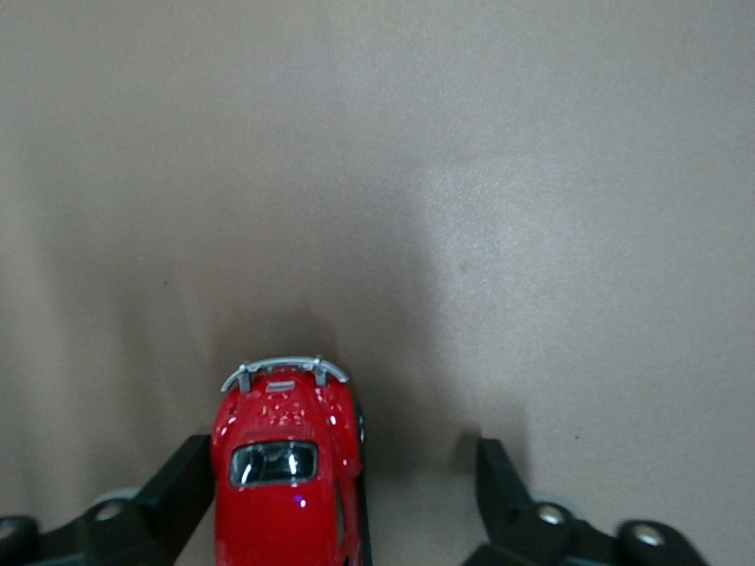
**Question:** Measure how far the toy at column 286, row 473 is from the gripper's fingertips.
**Answer:** 0.050m

